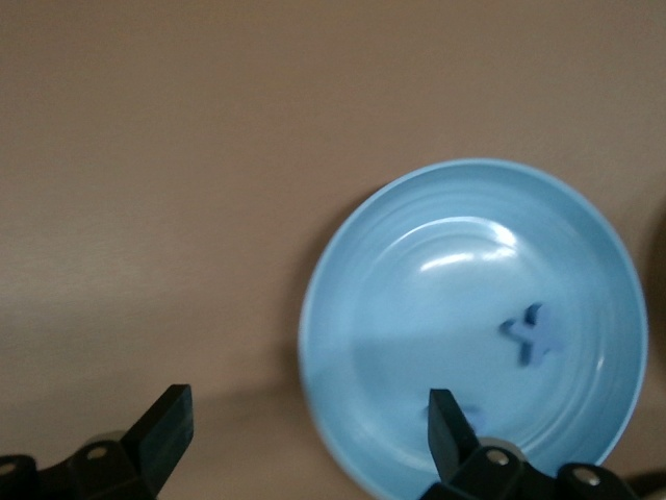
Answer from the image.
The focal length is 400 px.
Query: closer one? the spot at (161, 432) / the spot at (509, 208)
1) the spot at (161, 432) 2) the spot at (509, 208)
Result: 1
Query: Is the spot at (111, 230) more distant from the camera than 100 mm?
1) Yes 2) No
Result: 1
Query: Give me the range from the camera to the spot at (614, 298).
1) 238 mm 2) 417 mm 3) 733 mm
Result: 1
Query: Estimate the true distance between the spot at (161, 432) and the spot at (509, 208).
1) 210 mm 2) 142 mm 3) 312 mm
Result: 1
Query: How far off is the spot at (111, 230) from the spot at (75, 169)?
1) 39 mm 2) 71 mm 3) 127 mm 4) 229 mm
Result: 1
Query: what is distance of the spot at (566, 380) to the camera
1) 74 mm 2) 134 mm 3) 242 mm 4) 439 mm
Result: 3
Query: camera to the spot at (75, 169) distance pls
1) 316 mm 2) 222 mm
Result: 2
